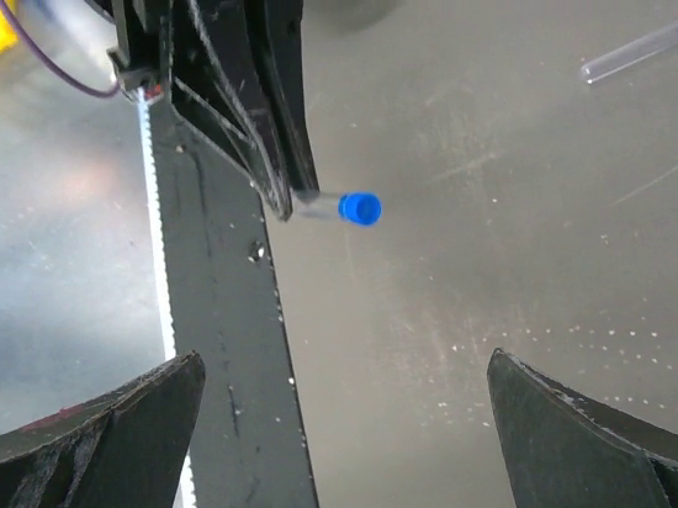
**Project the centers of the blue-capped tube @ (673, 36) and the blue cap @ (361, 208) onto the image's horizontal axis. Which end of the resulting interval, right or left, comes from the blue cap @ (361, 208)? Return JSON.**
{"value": "left"}

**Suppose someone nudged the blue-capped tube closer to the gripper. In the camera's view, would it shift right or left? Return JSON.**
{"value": "left"}

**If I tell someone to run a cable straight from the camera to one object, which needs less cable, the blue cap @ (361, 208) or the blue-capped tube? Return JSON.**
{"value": "the blue cap"}

